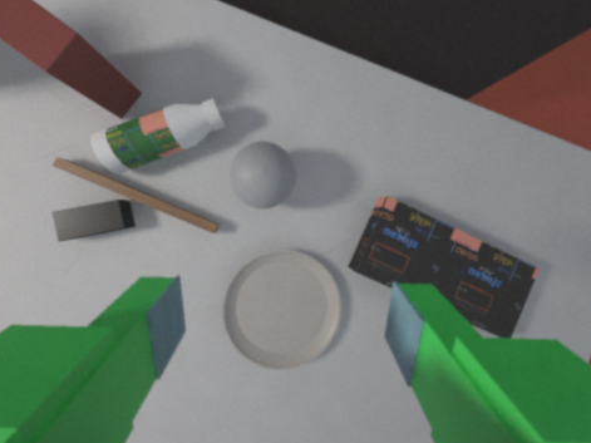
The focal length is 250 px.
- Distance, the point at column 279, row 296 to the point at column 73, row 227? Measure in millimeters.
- 230 mm
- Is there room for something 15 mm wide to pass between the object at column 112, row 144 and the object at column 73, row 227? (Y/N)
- Y
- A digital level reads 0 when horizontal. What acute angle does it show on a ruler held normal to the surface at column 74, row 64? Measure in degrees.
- 0°
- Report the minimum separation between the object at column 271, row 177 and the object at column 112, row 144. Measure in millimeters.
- 36 mm
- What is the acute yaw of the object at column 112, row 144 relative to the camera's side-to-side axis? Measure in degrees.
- 22°
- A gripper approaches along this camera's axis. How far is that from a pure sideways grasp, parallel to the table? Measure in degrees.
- 84°
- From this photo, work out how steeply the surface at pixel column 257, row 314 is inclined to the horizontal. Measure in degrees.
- 0°
